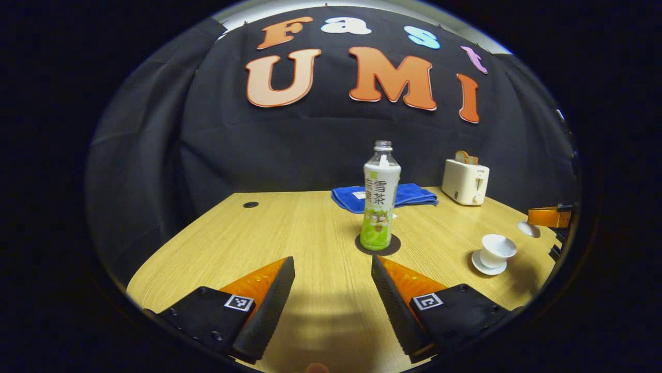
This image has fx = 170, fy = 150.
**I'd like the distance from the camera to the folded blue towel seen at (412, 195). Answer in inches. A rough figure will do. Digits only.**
20

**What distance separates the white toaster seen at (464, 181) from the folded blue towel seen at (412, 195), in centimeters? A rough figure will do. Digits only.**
20

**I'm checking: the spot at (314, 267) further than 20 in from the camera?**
No

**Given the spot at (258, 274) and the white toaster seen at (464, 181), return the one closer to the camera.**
spot at (258, 274)

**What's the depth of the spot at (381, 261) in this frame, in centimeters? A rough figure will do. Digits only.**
13

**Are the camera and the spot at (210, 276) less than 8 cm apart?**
No

